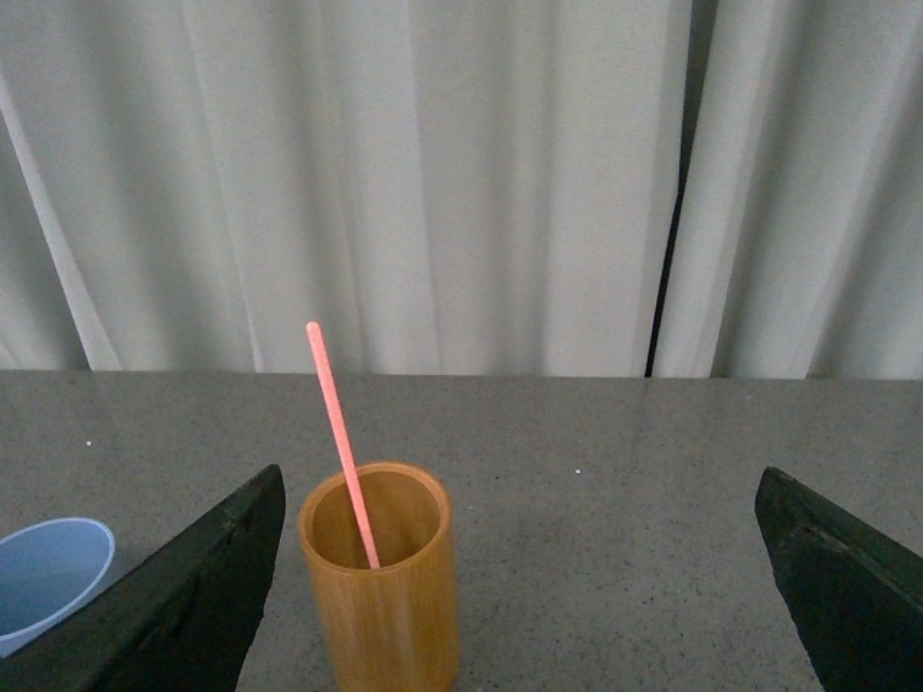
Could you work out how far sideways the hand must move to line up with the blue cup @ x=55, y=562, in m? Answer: That's 0.248 m to the left.
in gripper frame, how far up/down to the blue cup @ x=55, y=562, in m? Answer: Move the gripper 0.205 m down.
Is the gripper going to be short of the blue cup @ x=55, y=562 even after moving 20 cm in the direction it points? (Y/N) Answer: N
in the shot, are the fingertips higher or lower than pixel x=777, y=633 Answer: In the shot, the fingertips appear higher than pixel x=777, y=633.
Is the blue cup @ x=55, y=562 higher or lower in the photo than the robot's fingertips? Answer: The blue cup @ x=55, y=562 is lower in the photo.
